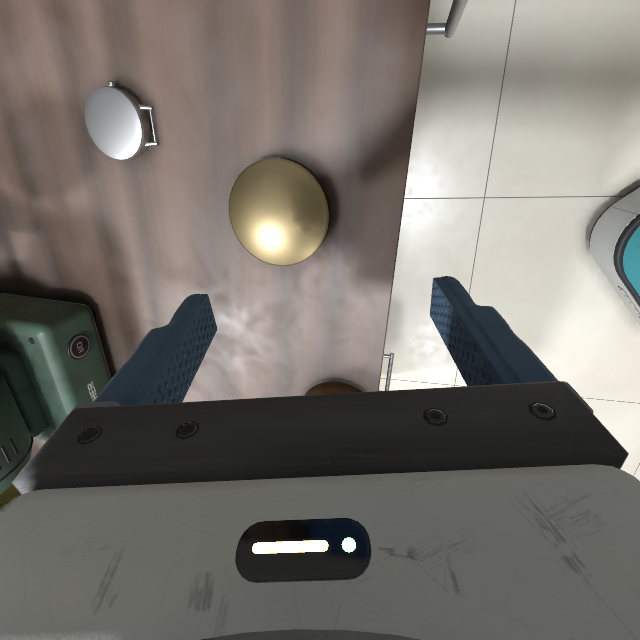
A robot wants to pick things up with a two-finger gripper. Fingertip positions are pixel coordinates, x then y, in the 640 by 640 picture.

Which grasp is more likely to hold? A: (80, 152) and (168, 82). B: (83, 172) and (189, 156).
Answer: A

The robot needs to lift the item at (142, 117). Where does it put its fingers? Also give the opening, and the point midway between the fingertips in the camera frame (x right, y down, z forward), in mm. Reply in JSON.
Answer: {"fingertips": [[114, 61], [131, 177]], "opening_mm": 67, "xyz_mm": [-130, -131, 232]}

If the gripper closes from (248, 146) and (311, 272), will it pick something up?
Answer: Yes

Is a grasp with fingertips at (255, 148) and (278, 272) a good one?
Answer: Yes

